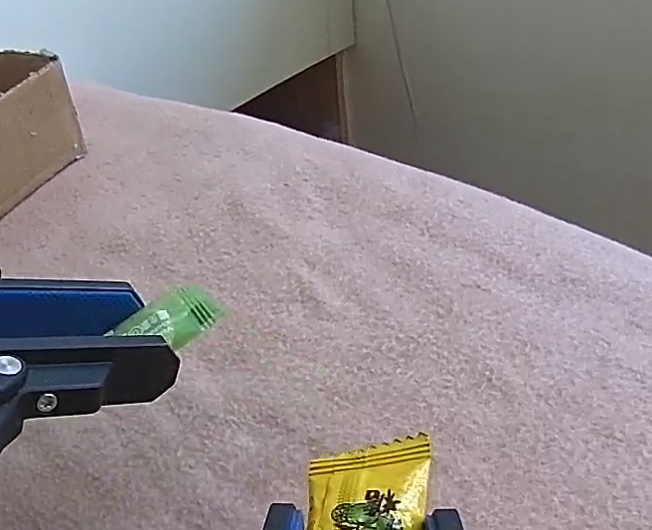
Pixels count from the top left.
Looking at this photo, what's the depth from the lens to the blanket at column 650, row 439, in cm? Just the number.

16.7

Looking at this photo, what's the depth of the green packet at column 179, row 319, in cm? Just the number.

16.0

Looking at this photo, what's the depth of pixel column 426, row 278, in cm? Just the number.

23.1

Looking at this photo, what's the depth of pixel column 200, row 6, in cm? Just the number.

56.7

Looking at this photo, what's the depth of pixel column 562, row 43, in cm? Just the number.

57.9

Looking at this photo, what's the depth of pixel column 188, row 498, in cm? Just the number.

17.0

